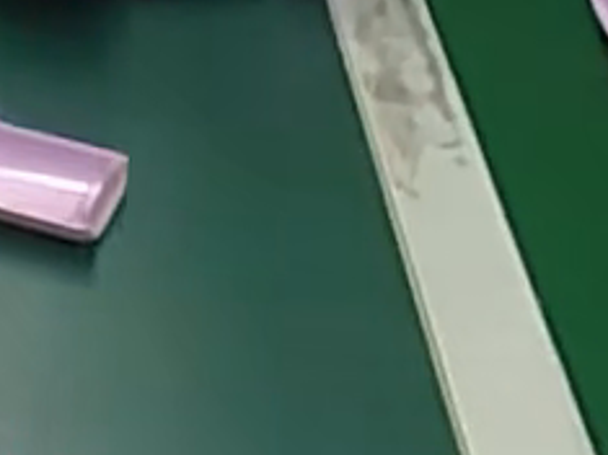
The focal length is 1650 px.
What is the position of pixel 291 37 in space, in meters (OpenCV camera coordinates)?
(-0.005, -0.077, 0.674)

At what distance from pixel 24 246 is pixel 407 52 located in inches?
7.53

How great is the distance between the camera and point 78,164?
1.979 feet

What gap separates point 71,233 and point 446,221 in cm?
13.6

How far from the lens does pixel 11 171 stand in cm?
60.0

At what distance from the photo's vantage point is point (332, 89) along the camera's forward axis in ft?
2.123

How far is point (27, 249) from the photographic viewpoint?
58.6cm

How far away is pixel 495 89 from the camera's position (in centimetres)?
72.3

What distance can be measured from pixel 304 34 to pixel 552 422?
20.9 cm

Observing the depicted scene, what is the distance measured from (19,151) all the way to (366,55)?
161mm

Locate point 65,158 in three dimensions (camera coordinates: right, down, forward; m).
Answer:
(-0.087, -0.025, 0.604)

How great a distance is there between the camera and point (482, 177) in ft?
2.080

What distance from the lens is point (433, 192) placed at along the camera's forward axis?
0.624 m

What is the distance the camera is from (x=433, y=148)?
64.4 centimetres

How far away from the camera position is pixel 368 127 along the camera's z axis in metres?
0.638

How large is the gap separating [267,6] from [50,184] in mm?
143

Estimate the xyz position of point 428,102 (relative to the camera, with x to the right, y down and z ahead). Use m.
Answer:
(0.049, -0.050, 0.664)
